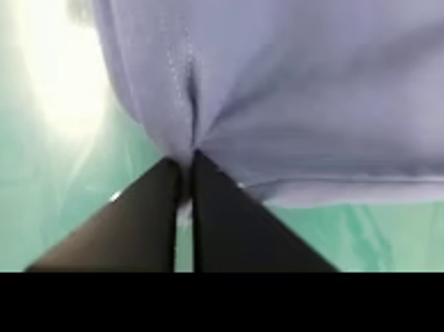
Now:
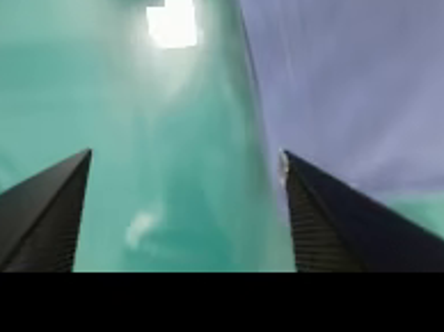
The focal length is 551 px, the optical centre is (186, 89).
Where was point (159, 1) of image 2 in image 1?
[76, 10]
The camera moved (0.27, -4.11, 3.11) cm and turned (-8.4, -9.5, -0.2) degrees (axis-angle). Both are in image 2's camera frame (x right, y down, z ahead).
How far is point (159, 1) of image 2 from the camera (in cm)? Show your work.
In image 1: (76, 10)
Lens distortion: small
Corrected for the turn = (76, 10) rotated by (8.4, 9.5, 0.2) degrees = (167, -73)
Shift in y = -73 − 1 = -74 px
Pixels from centre = -73 − 89 = -162 px
Depth = (focal length × move down − pixels from centre × move ahead) ÷ shift = (551 × (-4.11) − (-162) × 3.11) ÷ (-74) = (-2264.61 − (-503.82)) ÷ (-74) = -1760.79 ÷ (-74) = 23.8 cm
